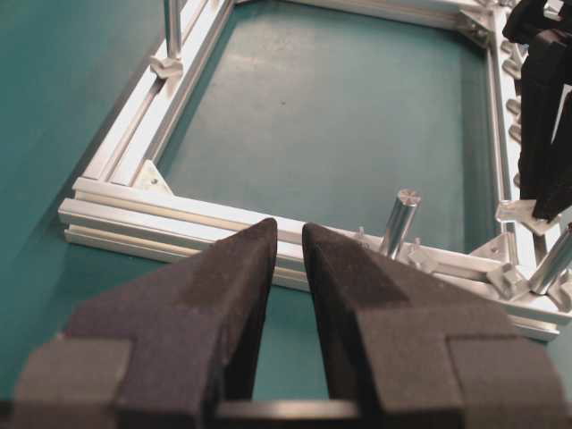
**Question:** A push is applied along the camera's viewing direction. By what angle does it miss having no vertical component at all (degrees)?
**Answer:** 49

